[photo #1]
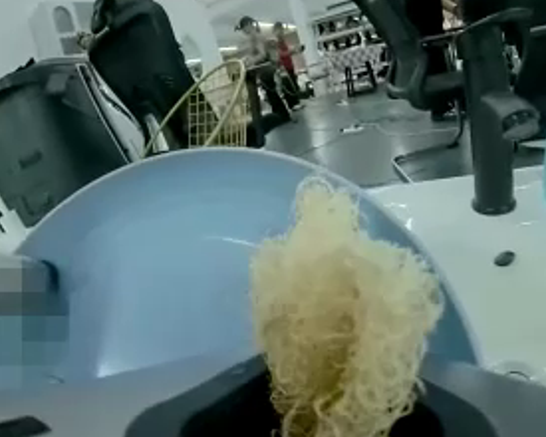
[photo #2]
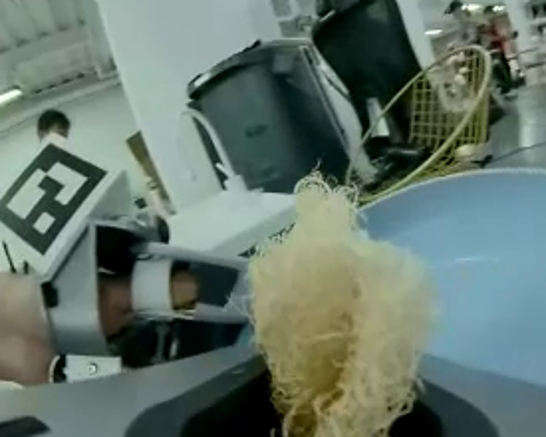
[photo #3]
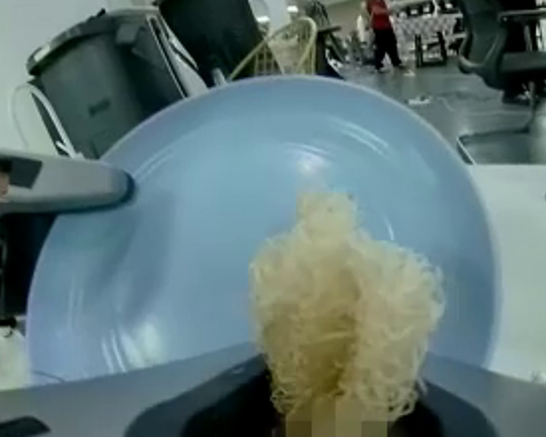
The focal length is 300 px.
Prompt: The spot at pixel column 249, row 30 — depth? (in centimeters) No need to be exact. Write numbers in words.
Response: ninety-five centimetres

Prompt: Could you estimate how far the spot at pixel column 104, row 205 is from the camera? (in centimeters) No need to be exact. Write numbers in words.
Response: twenty centimetres

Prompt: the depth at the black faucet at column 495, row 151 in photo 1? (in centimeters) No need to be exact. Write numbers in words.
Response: twenty-two centimetres

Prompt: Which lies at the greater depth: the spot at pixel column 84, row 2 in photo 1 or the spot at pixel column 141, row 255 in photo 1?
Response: the spot at pixel column 84, row 2 in photo 1

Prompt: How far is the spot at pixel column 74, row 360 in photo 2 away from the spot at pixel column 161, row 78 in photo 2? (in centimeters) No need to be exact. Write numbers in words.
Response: one hundred sixty-seven centimetres

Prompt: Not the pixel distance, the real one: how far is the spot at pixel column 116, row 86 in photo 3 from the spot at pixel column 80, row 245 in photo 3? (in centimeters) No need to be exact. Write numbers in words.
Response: one hundred sixteen centimetres

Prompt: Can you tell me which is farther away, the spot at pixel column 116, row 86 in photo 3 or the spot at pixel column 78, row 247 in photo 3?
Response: the spot at pixel column 116, row 86 in photo 3

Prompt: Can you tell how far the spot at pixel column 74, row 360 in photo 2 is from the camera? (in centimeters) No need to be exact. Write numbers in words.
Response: thirteen centimetres

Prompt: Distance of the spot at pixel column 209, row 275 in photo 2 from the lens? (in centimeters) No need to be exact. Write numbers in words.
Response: fifteen centimetres

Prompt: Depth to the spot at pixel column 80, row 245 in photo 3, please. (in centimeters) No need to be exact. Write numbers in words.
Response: twenty centimetres

